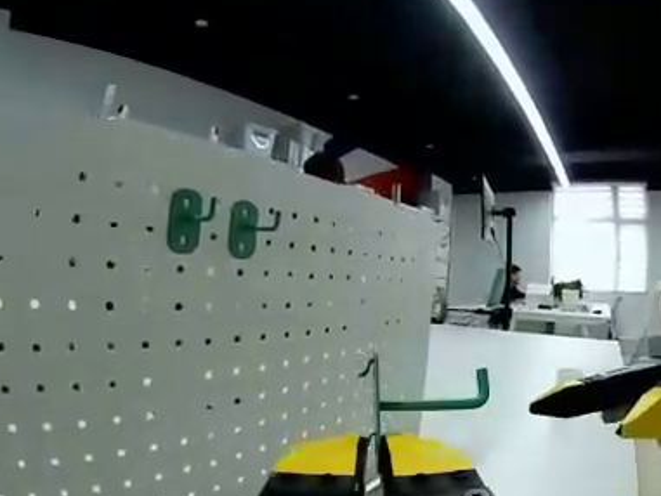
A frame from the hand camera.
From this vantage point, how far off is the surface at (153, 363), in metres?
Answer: Approximately 0.221 metres.
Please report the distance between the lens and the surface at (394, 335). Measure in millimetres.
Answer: 440 millimetres, roughly.
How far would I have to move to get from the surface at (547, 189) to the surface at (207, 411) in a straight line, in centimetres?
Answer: Best guess: 591.7 centimetres.
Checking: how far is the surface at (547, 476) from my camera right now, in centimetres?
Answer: 39.0 centimetres or so.
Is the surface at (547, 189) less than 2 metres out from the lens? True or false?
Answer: false
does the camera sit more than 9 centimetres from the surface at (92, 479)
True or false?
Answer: true
